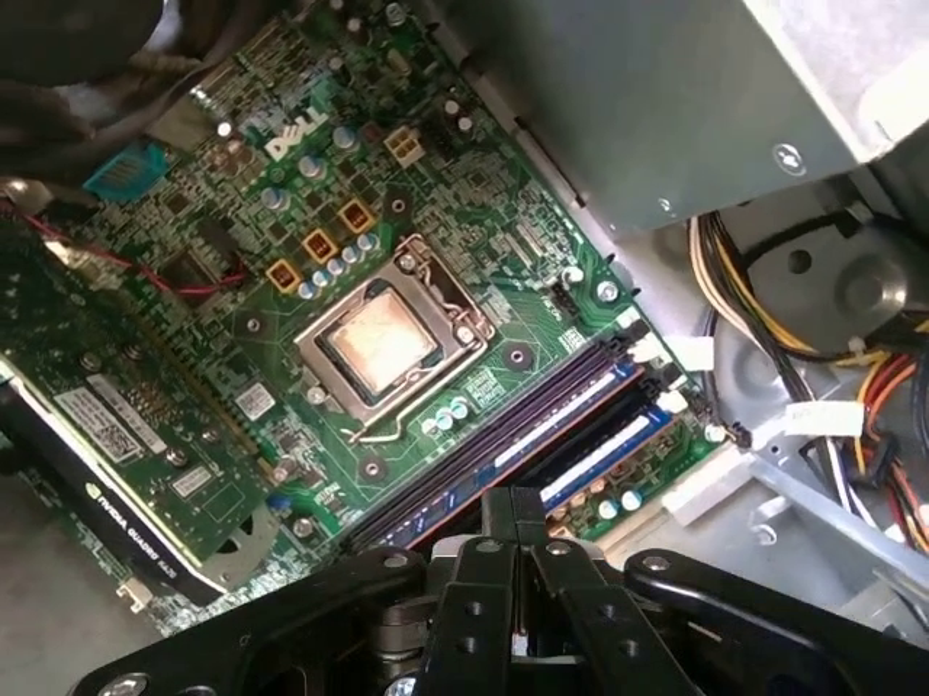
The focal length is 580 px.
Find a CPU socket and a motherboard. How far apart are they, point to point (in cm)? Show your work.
CPU socket: pixel (408, 329), depth ≈ 22.3 cm
Motherboard: pixel (350, 318), depth ≈ 22.3 cm
Difference across the image ≈ 2.3 cm
Depth difference = 22.3 - 22.3 = 0.0 cm
Straight-line distance = √(difference across the image² + depth difference²) = √(2.3² + 0.0²) = 2.3 cm
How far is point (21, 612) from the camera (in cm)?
20.9
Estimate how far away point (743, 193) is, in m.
0.116
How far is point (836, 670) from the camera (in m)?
0.077
